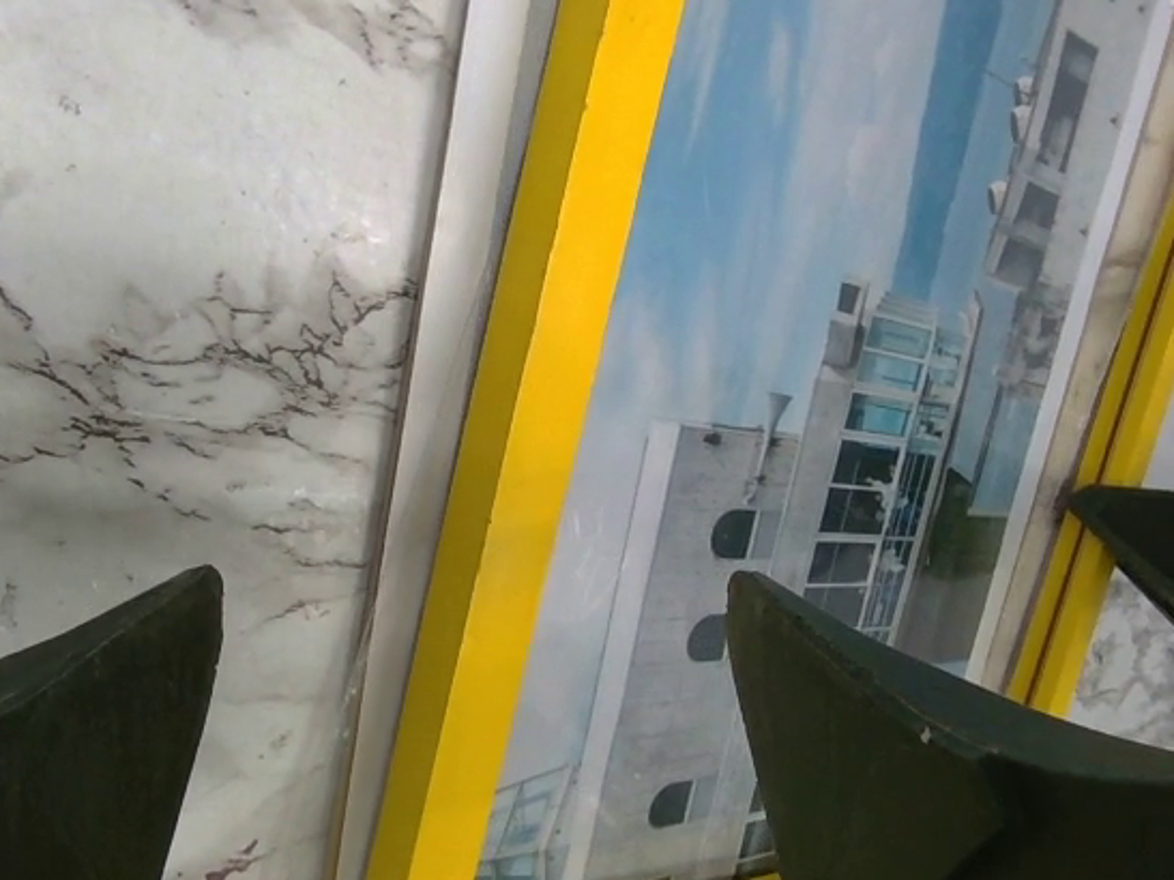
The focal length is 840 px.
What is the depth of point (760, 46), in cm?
22.5
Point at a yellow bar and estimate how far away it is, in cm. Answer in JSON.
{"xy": [621, 5], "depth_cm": 17.9}
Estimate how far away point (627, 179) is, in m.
0.189
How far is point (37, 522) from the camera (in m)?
0.166
